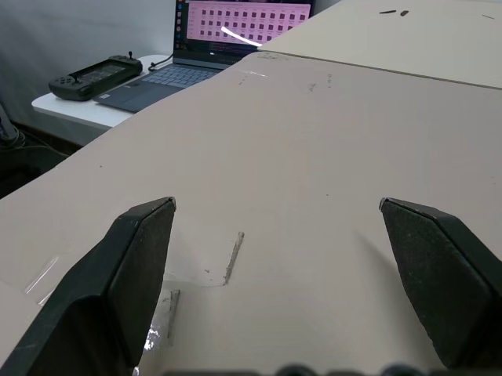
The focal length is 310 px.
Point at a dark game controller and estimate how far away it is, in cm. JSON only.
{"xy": [94, 76], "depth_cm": 65.6}
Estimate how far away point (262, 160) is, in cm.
17.1
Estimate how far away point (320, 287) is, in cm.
11.0
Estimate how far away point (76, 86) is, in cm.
60.7
